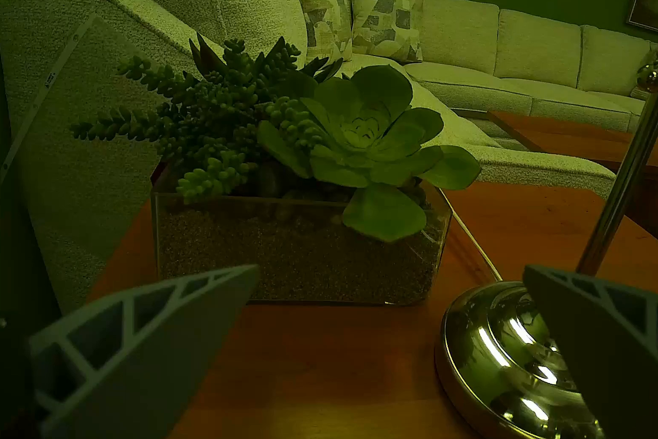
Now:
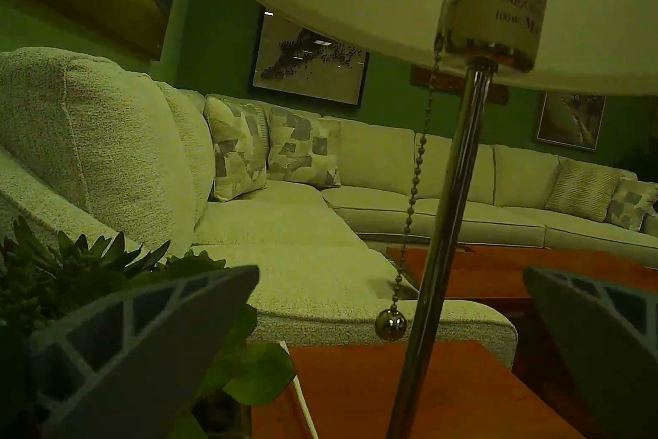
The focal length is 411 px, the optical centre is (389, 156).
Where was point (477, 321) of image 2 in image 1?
[591, 174]
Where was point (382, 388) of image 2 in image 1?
[514, 215]
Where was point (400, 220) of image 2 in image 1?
[484, 97]
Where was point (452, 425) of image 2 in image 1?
[584, 248]
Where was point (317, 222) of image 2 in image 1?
hidden
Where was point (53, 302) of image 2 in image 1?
[266, 93]
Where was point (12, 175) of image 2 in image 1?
[158, 13]
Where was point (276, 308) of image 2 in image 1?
hidden
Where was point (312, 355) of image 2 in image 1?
hidden
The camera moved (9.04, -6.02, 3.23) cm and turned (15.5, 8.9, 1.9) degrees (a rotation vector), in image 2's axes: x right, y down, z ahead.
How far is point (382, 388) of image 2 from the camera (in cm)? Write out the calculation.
In image 1: (514, 215)
Lens distortion: too large to triangulate
Depth by eye ~ 45.0 cm
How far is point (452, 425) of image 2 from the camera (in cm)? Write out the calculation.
In image 1: (584, 248)
Lens distortion: too large to triangulate
Depth by eye ~ 40.3 cm
